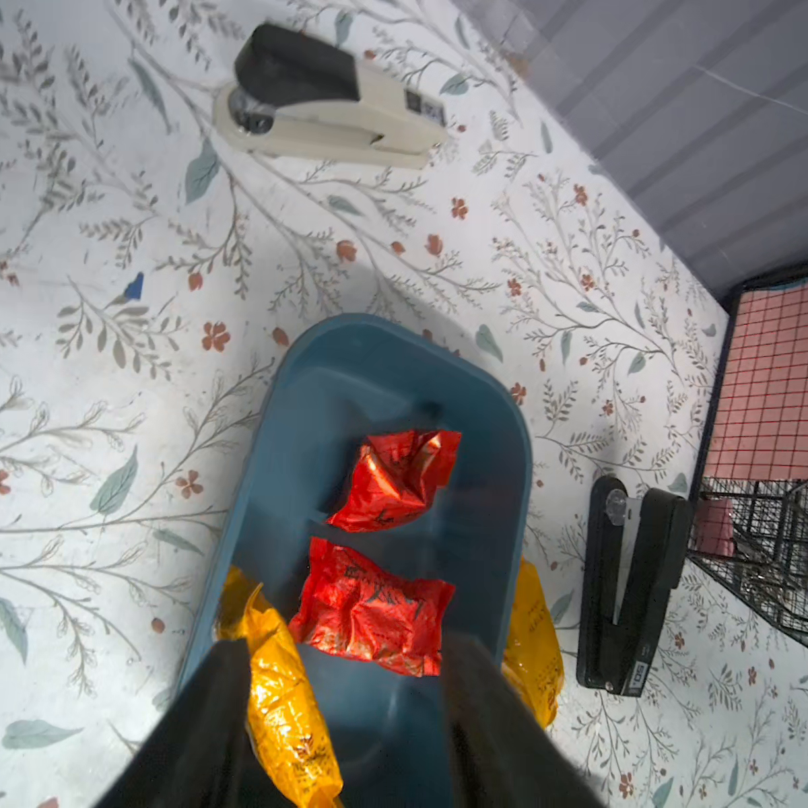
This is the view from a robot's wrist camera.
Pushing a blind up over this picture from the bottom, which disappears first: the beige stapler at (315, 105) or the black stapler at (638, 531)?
The black stapler.
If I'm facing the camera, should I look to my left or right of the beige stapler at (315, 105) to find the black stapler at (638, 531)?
Left.
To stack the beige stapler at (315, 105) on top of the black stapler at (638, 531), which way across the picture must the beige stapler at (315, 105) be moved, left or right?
Right.
